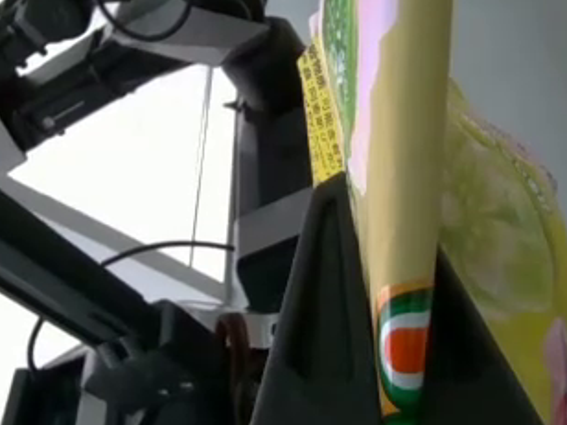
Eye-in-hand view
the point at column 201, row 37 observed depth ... 21.9 in.
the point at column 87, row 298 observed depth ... 13.6 in.
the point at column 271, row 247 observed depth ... 21.7 in.
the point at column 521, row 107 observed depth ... 58.7 in.
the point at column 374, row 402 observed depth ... 2.9 in.
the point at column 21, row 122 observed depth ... 24.4 in.
